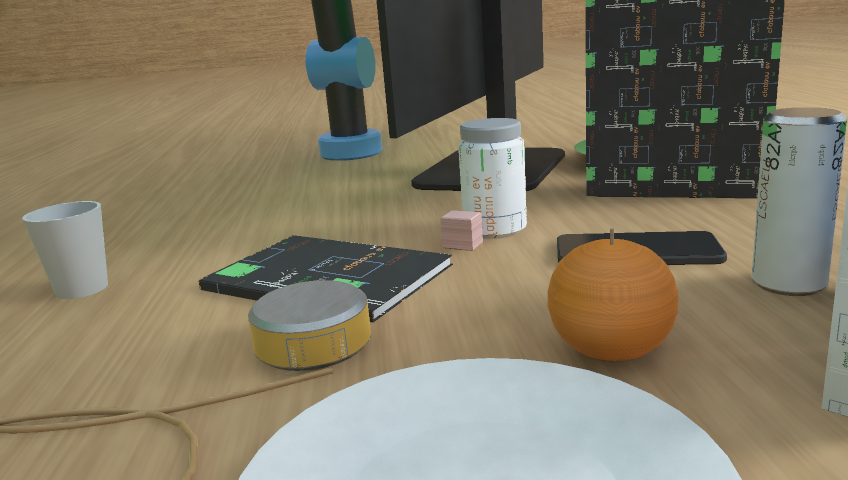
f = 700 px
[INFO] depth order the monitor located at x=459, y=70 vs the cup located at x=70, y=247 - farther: the monitor
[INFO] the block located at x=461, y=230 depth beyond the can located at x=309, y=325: 8 inches
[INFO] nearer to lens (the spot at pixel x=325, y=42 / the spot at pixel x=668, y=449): the spot at pixel x=668, y=449
